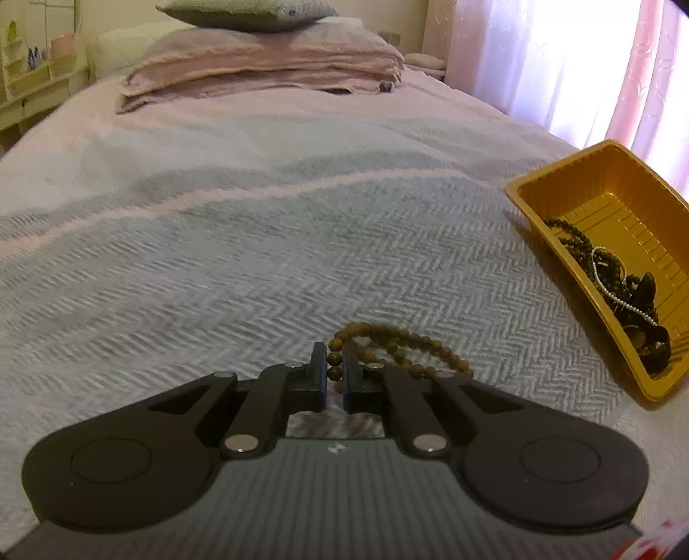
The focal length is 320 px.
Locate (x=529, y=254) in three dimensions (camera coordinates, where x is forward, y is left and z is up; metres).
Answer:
(0.272, -0.186, 0.020)

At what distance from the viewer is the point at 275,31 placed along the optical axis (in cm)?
62.7

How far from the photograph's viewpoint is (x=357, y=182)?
32.9 cm

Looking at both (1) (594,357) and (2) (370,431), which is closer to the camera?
(2) (370,431)

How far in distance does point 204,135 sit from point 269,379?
0.450 meters

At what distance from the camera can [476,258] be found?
261mm

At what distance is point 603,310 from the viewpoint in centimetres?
19.3

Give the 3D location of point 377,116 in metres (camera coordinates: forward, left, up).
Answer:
(0.583, -0.080, 0.316)

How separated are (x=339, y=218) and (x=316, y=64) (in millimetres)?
630

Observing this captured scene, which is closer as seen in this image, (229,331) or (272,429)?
(272,429)

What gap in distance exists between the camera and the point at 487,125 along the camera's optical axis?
63.0 cm

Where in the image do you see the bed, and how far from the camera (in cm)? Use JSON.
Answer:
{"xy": [215, 241], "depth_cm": 25.4}

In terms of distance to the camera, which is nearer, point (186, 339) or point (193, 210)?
point (186, 339)

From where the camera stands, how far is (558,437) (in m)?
0.053

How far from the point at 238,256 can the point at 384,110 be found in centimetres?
52.6

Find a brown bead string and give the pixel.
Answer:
[401, 349]

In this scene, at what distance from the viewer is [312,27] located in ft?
2.269

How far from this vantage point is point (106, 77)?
937 mm

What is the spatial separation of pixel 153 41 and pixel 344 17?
3.651 feet
